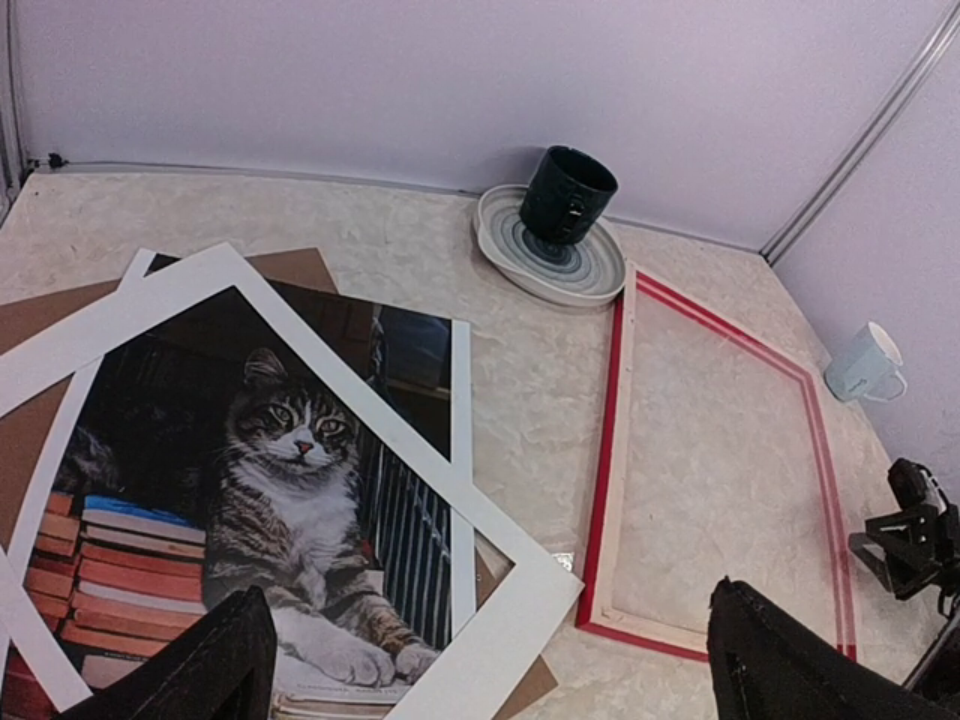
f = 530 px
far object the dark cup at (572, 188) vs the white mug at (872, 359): The white mug.
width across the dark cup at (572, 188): 3 in.
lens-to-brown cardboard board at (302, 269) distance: 17 in.
